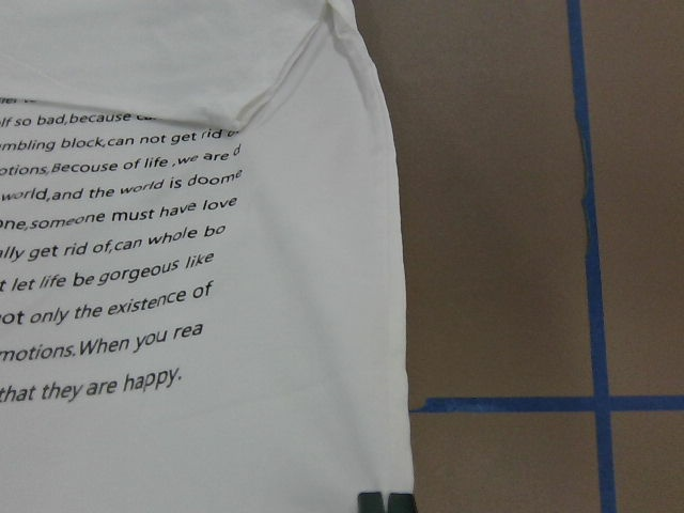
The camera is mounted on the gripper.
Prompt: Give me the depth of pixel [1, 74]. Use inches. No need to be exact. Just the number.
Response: 13

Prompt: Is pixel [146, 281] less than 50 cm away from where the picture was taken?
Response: yes

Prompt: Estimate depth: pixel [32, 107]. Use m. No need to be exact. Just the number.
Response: 0.32

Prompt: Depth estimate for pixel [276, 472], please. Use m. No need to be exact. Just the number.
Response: 0.21

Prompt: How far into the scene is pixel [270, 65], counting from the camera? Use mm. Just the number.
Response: 327

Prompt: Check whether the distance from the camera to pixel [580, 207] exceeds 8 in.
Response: yes

